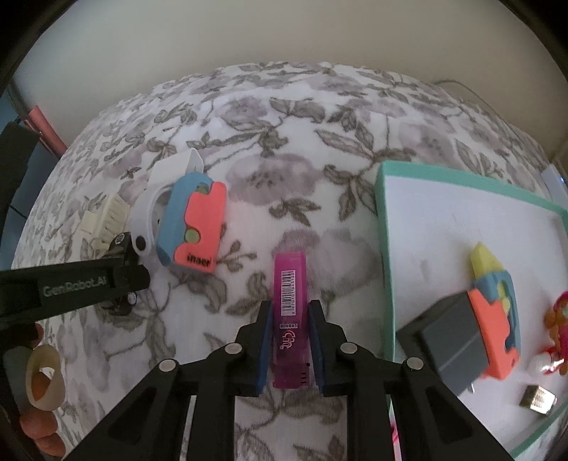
How far does the pink stick at pixel x=289, y=312 lie from the point of view of this shot? Give it in centimetres. No need to be exact.
11 cm.

Estimate the distance from the camera to the spot at x=106, y=327. Give it in centimetres. No need to be exact.
13 cm.

Tell me which of the spot at x=339, y=364 and the spot at x=383, y=168 is more distant from the lens.
The spot at x=383, y=168.

The pink stick at pixel x=289, y=312 and the spot at x=106, y=327: distance? Give it in centimetres. No need to be exact.
17 cm.

Checking: how far is the spot at x=410, y=200 from my camera right now? Give it in centimetres. No need to be exact.
14 cm.

closer one? the spot at x=136, y=322 / the spot at x=263, y=326
The spot at x=263, y=326.

What is the depth value of the spot at x=318, y=353? Give it in centimetres. No need to be exact.
8 cm.

Could you tell me how far apart the spot at x=339, y=364 and the spot at x=136, y=322 really are? Give it in centimetres. No need to be exact.
15 cm.

